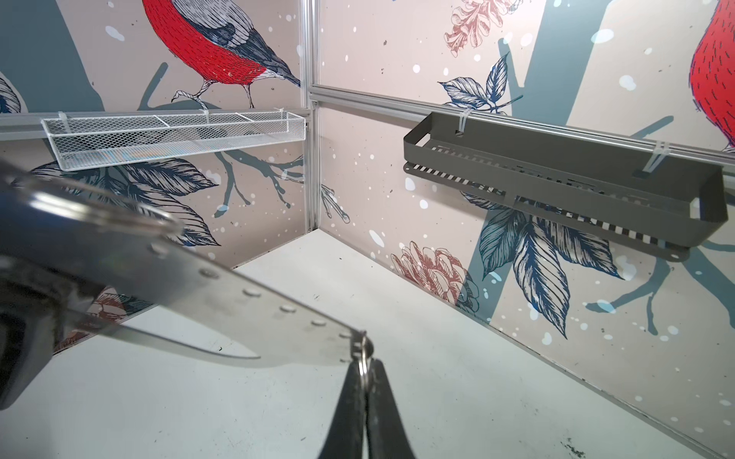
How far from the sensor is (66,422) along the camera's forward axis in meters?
0.387

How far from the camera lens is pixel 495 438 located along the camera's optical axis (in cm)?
42.0

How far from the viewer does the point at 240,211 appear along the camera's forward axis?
738 mm

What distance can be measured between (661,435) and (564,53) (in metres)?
0.635

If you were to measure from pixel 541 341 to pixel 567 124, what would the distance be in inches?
17.07

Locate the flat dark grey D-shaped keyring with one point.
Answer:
(246, 302)

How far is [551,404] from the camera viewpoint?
47.5 cm

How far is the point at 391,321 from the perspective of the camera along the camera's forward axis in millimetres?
599

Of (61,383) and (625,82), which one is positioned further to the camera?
(61,383)

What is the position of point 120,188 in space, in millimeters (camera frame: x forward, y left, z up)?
(521, 497, 69)

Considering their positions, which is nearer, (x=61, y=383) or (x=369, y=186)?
(x=61, y=383)

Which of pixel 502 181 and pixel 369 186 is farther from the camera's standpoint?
pixel 369 186

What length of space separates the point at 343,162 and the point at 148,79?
1.531 ft

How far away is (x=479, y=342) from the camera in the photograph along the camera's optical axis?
1.885 ft

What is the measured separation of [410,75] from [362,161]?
0.245 m

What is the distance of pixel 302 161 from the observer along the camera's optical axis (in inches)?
33.20

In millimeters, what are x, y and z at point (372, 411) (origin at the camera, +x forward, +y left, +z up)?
(70, -2, -47)

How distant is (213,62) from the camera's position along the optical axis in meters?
0.568
